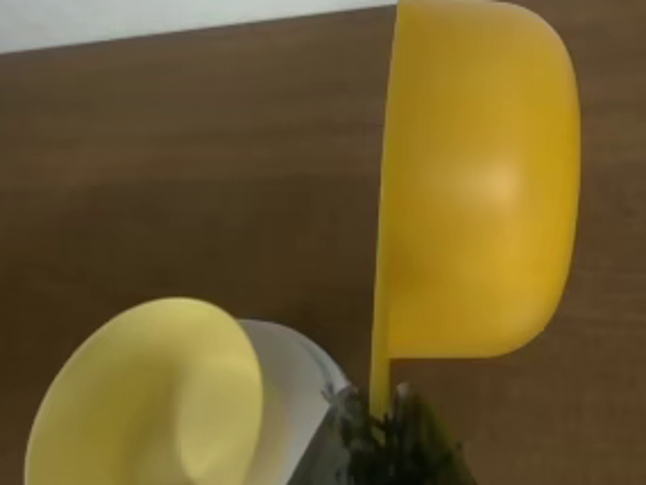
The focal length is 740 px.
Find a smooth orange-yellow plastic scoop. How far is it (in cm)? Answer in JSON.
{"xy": [481, 116], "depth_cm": 10.0}
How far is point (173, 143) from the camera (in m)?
0.546
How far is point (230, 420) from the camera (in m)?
0.356
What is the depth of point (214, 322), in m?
0.348
